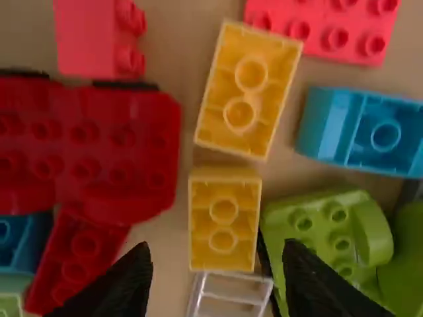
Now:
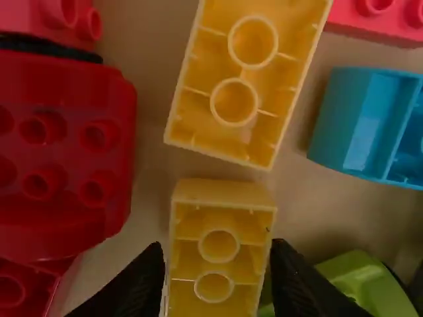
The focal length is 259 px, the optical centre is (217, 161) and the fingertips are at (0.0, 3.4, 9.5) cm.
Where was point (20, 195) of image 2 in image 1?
[105, 181]
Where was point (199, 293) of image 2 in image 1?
[212, 246]
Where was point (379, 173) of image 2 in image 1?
[342, 160]
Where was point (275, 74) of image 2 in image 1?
[266, 95]
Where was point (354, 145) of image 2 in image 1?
[324, 142]
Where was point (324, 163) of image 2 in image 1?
[305, 154]
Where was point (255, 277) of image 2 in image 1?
[252, 234]
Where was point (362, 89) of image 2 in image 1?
[328, 103]
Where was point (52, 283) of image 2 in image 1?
[118, 242]
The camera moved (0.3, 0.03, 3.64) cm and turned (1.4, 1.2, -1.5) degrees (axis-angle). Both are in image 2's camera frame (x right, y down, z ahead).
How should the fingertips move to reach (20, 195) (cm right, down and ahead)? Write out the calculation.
Match in image 1: (105, 181)
Lens distortion: small
Without the rotation = (105, 181) rotated by (-1.4, -1.2, 1.5) degrees = (98, 185)
Disparity in x = 98 - 20 = 78 px
Pixels from centre = 98 - 217 = -119 px
Depth = (focal length * move right - pixels from centre * move ahead) / disparity = (259 * 0.3 - (-119) * 3.64) / 78 = (77.7 - (-433.16)) / 78 = 510.86 / 78 = 6.5 cm
Right of the camera = (x - centre x) * depth / focal length = (20 - 217) * 6.5 / 259 = -4.9 cm
Down from the camera = (y - centre y) * depth / focal length = (195 - 161) * 6.5 / 259 = 0.9 cm
From the fingertips = (right, down, depth) - fingertips = (-4.9, 0.9, 6.5) - (0.0, 3.4, 9.5) = (-4.9, -2.5, -3.0) cm
Between the fingers? no
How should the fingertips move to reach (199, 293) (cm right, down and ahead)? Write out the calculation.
Match in image 1: (212, 246)
Lens distortion: small
Without the rotation = (212, 246) rotated by (-1.4, -1.2, 1.5) degrees = (204, 253)
Disparity in y = 253 - 293 = -40 px
Pixels from centre = 253 - 161 = 92 px
Depth = (focal length * move down - pixels from centre * move ahead) / disparity = (259 * 0.03 - 92 * 3.64) / (-40) = (7.77 - 334.88) / (-40) = -327.11 / (-40) = 8.2 cm
Right of the camera = (x - centre x) * depth / focal length = (199 - 217) * 8.2 / 259 = -0.6 cm
Down from the camera = (y - centre y) * depth / focal length = (293 - 161) * 8.2 / 259 = 4.2 cm
From the fingertips = (right, down, depth) - fingertips = (-0.6, 4.2, 8.2) - (0.0, 3.4, 9.5) = (-0.6, 0.8, -1.3) cm
Between the fingers? yes
